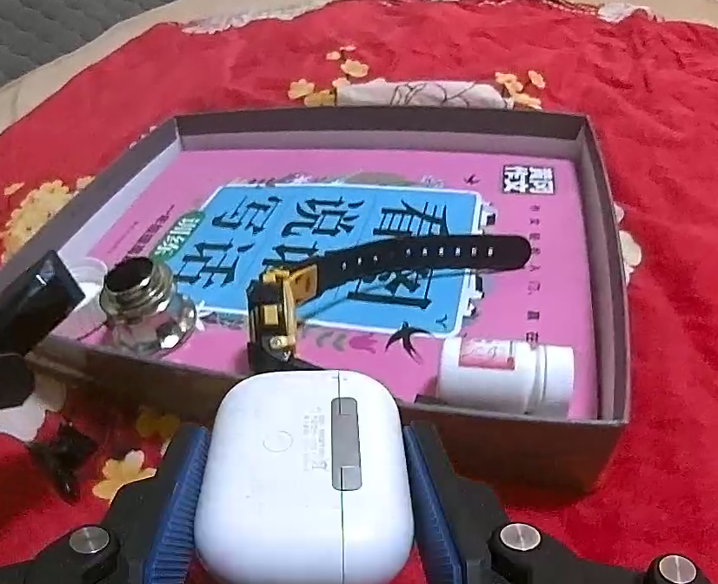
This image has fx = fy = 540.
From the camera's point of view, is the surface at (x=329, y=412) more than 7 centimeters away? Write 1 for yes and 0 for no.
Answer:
1
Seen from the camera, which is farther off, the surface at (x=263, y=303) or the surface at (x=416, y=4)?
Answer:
surface at (x=416, y=4)
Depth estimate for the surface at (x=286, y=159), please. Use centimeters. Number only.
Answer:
35.9
